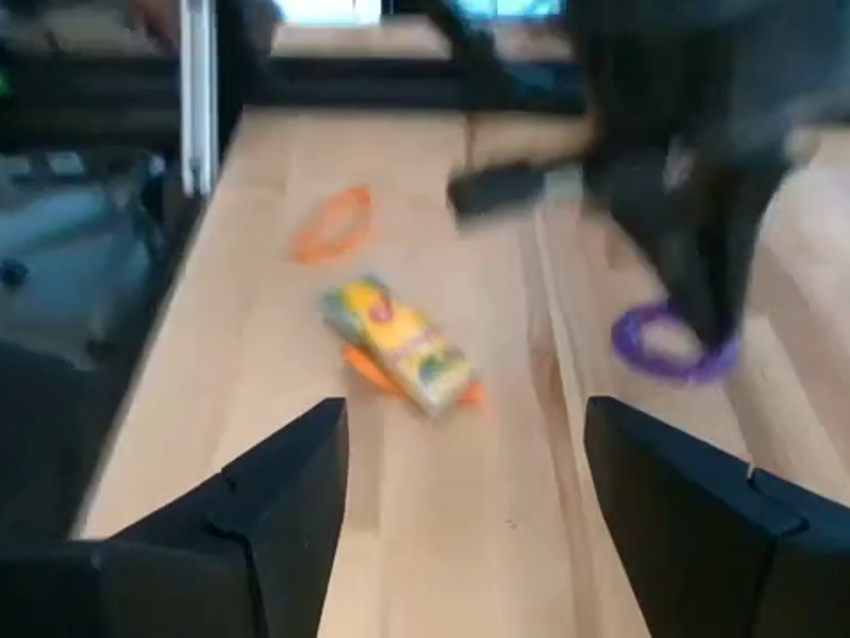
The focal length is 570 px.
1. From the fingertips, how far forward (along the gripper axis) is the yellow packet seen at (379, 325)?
0.195 m
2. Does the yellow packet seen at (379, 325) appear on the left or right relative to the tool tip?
left
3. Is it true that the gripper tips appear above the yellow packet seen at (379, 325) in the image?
no
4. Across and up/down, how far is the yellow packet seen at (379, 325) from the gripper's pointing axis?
left: 0.036 m / down: 0.058 m
